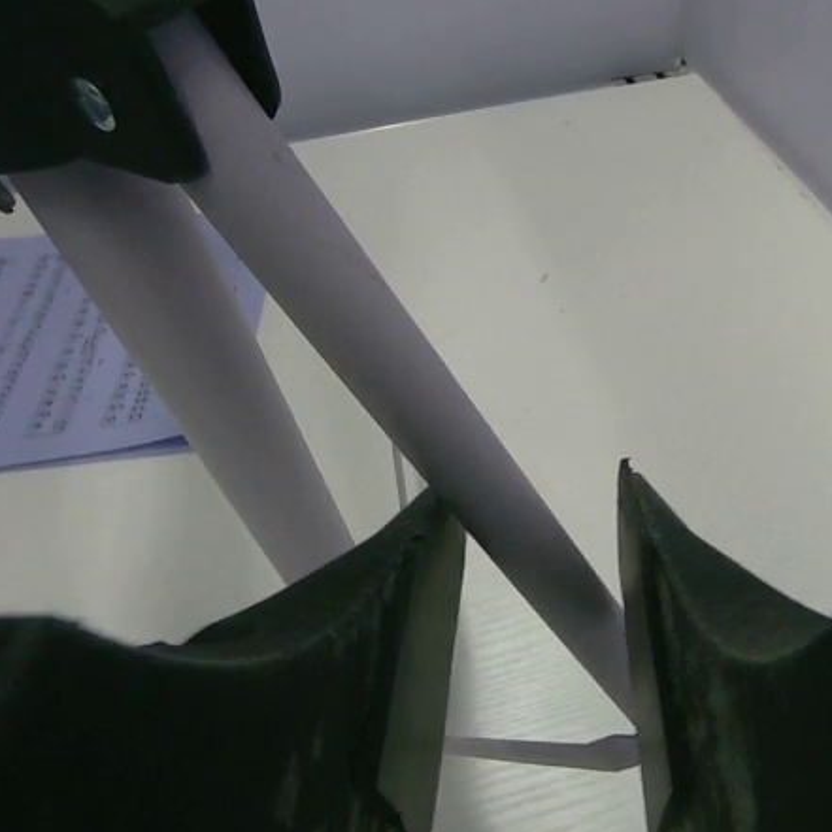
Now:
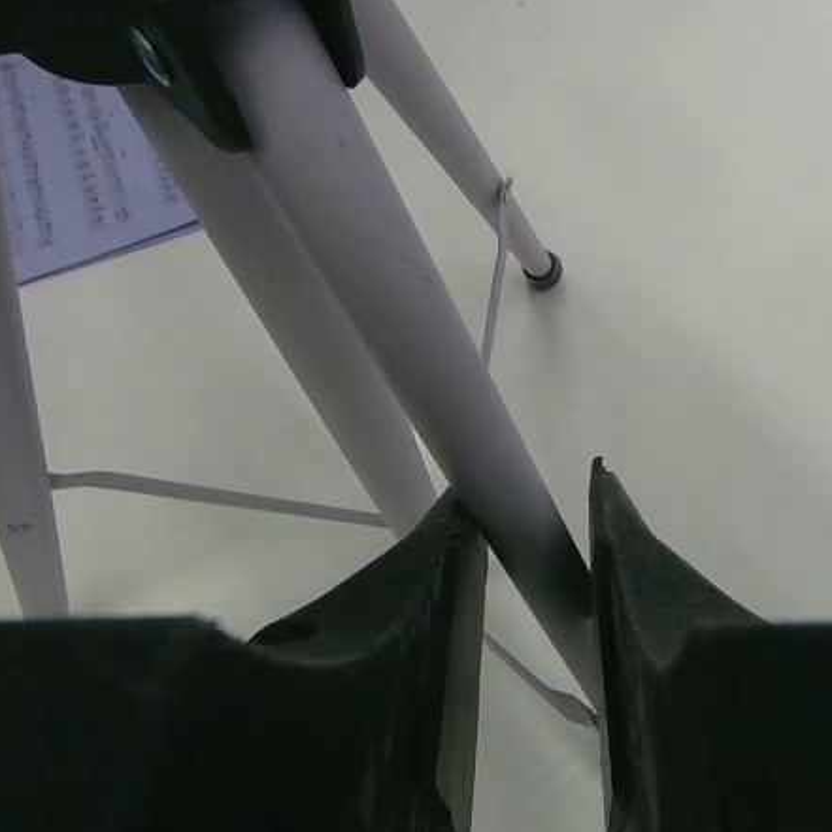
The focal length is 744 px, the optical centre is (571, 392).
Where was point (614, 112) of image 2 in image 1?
[585, 431]
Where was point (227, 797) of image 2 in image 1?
on the gripper
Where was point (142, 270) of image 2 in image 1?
[38, 491]
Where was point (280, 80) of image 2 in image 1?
moved
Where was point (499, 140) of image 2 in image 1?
hidden
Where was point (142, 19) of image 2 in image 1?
on the gripper
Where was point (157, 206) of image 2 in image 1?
[93, 425]
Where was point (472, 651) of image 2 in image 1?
on the gripper
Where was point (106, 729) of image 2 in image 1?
on the gripper
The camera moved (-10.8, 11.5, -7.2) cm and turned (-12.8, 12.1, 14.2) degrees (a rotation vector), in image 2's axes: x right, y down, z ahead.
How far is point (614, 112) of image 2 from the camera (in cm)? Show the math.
In image 1: (585, 431)
Lens distortion: small
Without the rotation = (585, 431) rotated by (12.8, -12.1, -14.2) degrees = (415, 279)
Parallax in x = 415 - 614 = -199 px
Pixels from centre = 415 - 571 = -156 px
Depth = (focal length * move right - pixels from centre * move ahead) / parallax = (744 * (-10.8) - (-156) * (-7.2)) / (-199) = (-8035.2 - 1123.2) / (-199) = -9158.4 / (-199) = 46.0 cm
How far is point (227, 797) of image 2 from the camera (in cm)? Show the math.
In image 1: it moves with the camera, so can't triangulate
Depth ≈ 4.3 cm
